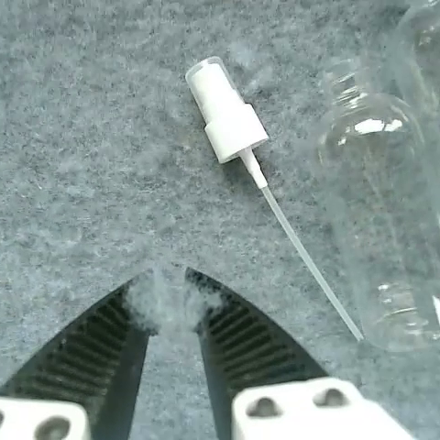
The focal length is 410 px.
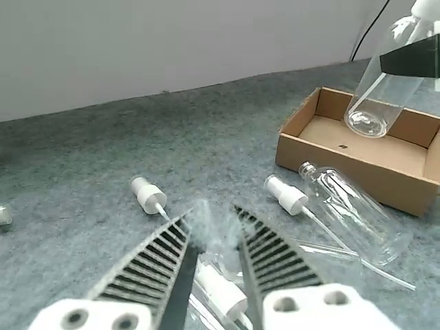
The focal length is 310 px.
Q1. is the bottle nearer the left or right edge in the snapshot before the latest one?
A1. Right

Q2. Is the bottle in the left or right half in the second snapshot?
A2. Right

